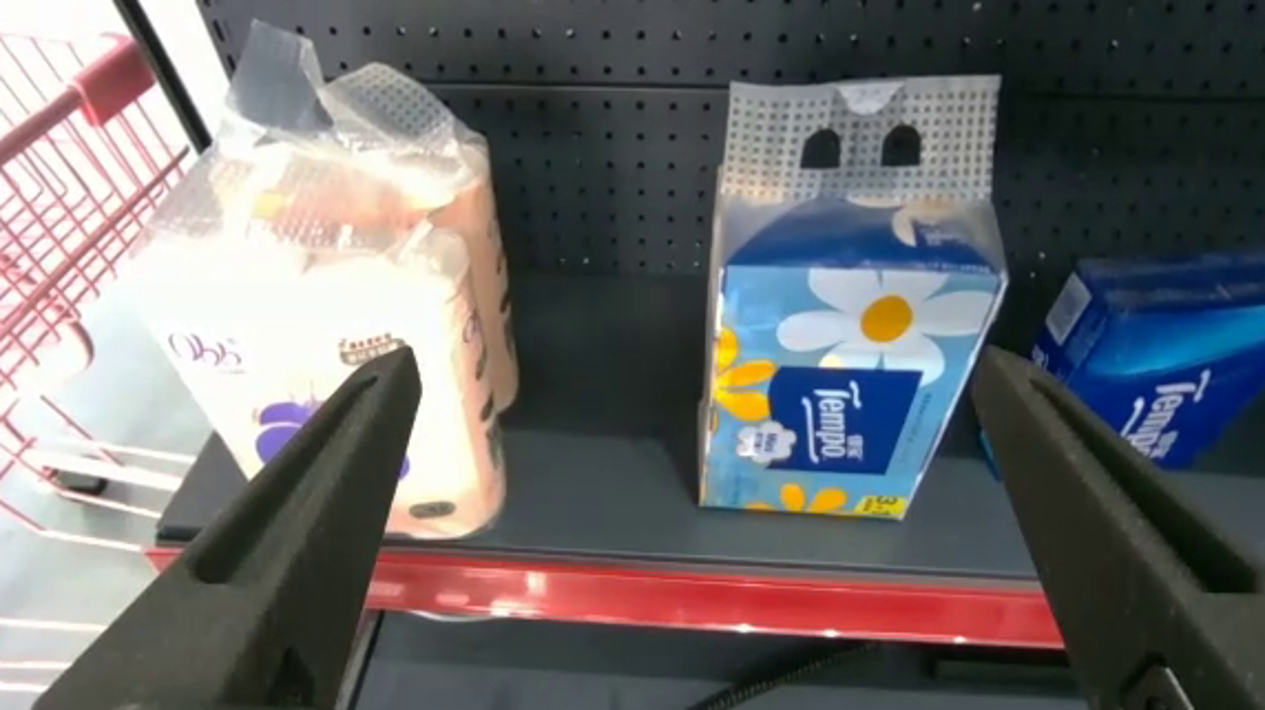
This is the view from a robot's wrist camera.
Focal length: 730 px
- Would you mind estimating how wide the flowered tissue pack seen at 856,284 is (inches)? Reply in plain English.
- The width across the flowered tissue pack seen at 856,284 works out to 5.3 inches.
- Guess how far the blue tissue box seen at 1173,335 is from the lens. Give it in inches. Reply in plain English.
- The depth of the blue tissue box seen at 1173,335 is 15.8 inches.
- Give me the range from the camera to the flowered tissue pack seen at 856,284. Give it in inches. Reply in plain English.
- Along the camera's viewing axis, the flowered tissue pack seen at 856,284 is 13.4 inches out.
